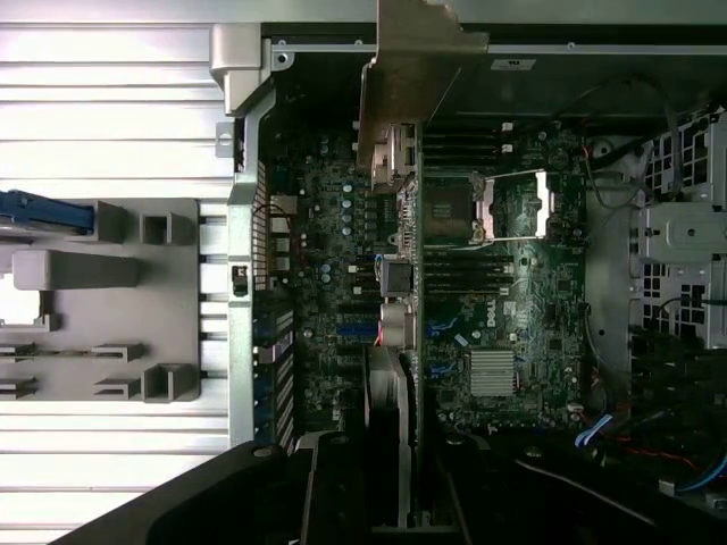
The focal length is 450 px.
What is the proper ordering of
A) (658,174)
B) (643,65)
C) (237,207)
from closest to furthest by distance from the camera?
1. (237,207)
2. (643,65)
3. (658,174)

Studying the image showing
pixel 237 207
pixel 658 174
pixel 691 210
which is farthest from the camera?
pixel 658 174

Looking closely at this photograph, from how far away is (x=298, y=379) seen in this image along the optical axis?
1.451 ft

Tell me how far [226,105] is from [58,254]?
0.551ft

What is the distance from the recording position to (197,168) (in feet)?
1.504

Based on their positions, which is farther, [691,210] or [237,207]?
[691,210]

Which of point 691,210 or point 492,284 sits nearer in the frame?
point 691,210

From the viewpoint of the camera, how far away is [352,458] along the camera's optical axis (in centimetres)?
10.1

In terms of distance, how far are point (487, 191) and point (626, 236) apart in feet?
0.511

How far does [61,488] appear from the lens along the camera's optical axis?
0.465 m

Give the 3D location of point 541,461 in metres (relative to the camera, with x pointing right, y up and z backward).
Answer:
(0.040, -0.041, -0.100)

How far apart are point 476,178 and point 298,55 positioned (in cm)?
21.4

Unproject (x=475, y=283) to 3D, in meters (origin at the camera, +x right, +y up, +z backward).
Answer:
(0.110, -0.005, -0.437)

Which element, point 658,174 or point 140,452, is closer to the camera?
point 658,174

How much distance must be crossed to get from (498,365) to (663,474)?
0.161m

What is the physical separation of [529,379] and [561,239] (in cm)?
14.2

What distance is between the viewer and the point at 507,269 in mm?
423

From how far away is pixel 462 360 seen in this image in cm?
44.0

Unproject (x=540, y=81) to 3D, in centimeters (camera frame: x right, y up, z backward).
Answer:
(14.3, 15.8, -35.6)

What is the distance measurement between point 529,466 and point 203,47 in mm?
493

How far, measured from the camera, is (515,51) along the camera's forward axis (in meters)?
0.292

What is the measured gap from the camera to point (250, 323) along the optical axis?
0.290m

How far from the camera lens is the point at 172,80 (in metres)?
0.456
